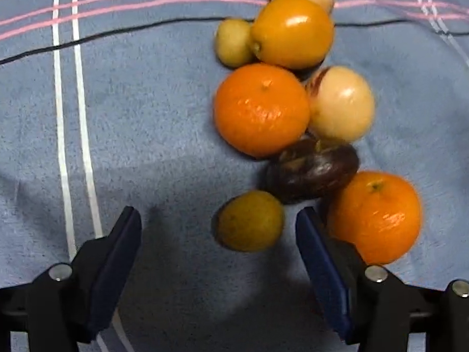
Input: Suppose the camera were aimed squarely at the small yellowish fruit at (x=234, y=42). Which way, right or left, should it pan to center the dark brown fruit at (x=312, y=172)?
Output: right
Input: If the photo were rotated 180 degrees, would the pale peach-coloured fruit at (x=342, y=103) be to the left or right of the small yellowish fruit at (x=234, y=42)?
Output: left
Input: If the dark brown fruit at (x=312, y=172) were pushed a little toward the left edge of the frame, would it get farther from the centre?
Output: no
Input: If this photo were flipped upside down, would the dark brown fruit at (x=312, y=172) appear below the pale peach-coloured fruit at (x=342, y=103)?
Output: no
